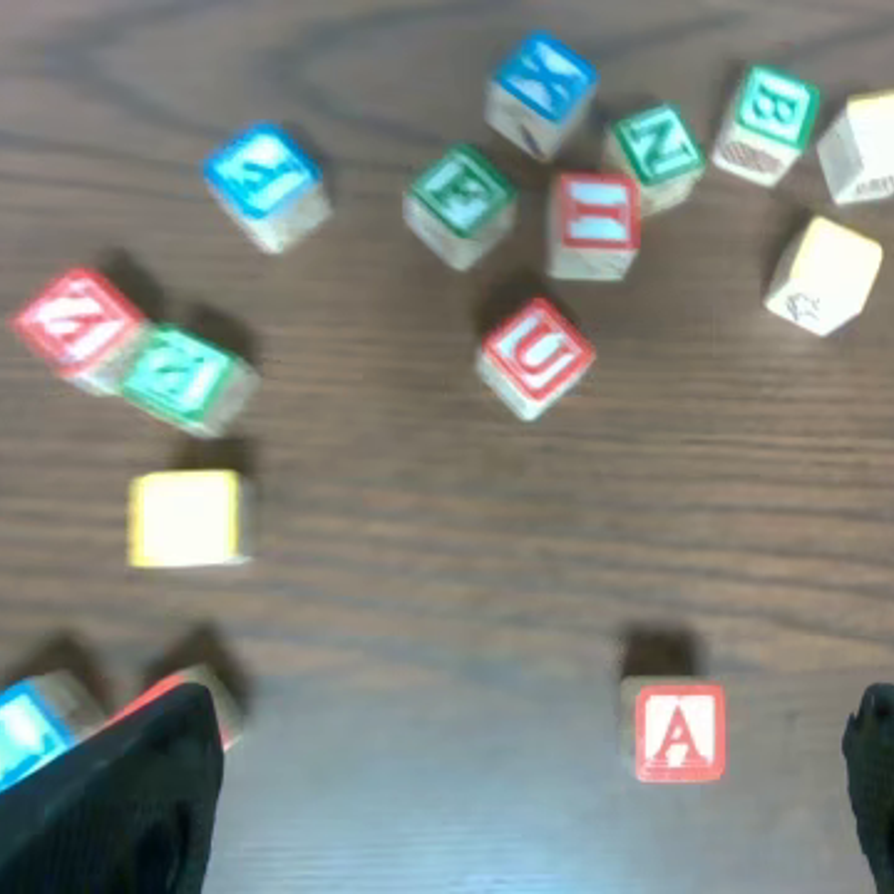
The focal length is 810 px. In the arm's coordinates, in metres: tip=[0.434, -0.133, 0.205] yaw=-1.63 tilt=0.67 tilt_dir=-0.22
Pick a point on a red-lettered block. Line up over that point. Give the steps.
Red-lettered block: pixel (78, 324)
Where the gripper would land: (453, 650)
Error right in the picture ≈ -0.132 m
Error up in the picture ≈ 0.108 m
Picture right, in the arm's axes = (cos(yaw), sin(yaw)) = (cos(-1.63), sin(-1.63)) = (-0.059, -0.998)
Picture up, in the arm's axes = (-sin(yaw), cos(yaw)) = (0.998, -0.059)
Move = error right × picture right + error up × picture up = -0.132 × (-0.059, -0.998) + 0.108 × (0.998, -0.059) = (0.116, 0.125) m
New position = tip + move = (0.434, -0.133) + (0.116, 0.125) = (0.550, -0.008) m
Length of the move = √(0.116² + 0.125²) = 0.171 m
Lined up before the move (within 0.02 m)? 0.171 ≥ 0.02, so no
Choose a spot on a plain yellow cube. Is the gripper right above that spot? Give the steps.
Plain yellow cube: pixel (187, 522)
Where the gripper would land: (453, 650)
Error right in the picture ≈ -0.090 m
Error up in the picture ≈ 0.042 m
Picture right, in the arm's axes = (cos(yaw), sin(yaw)) = (cos(-1.63), sin(-1.63)) = (-0.059, -0.998)
Picture up, in the arm's axes = (-sin(yaw), cos(yaw)) = (0.998, -0.059)
Move = error right × picture right + error up × picture up = -0.090 × (-0.059, -0.998) + 0.042 × (0.998, -0.059) = (0.047, 0.087) m
New position = tip + move = (0.434, -0.133) + (0.047, 0.087) = (0.481, -0.046) m
Length of the move = √(0.047² + 0.087²) = 0.099 m
Lined up (within 0.02 m)? 0.099 ≥ 0.02, so no
